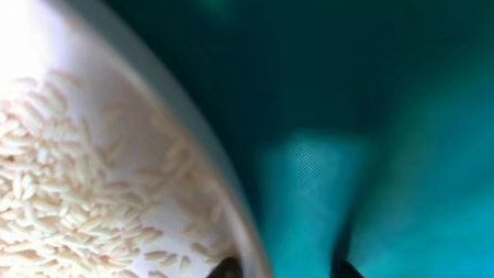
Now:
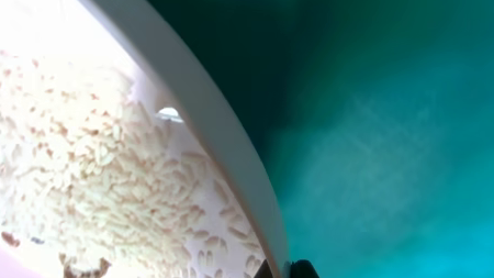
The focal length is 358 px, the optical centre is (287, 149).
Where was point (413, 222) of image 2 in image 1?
out of view
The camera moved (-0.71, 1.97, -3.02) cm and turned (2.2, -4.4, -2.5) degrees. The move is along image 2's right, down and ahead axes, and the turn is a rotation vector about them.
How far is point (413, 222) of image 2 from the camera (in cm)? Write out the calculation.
In image 1: out of view, so can't triangulate
Estimated depth ~ 13.1 cm
